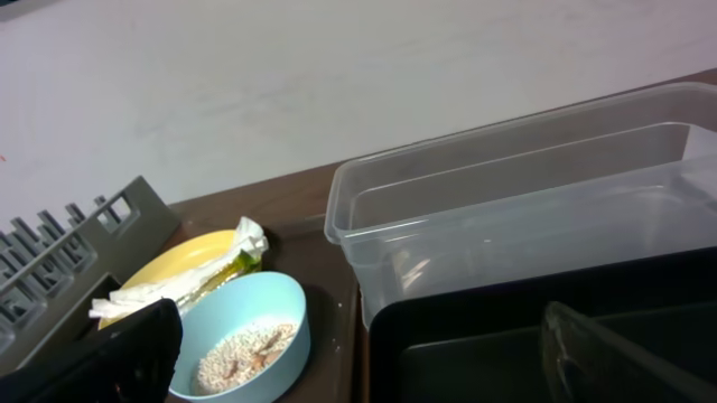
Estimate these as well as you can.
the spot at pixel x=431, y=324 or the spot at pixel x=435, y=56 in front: The spot at pixel x=431, y=324.
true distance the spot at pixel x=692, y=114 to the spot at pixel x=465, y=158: 18.3 centimetres.
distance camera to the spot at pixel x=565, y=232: 25.7 centimetres.
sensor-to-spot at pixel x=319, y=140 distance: 61.6 centimetres.
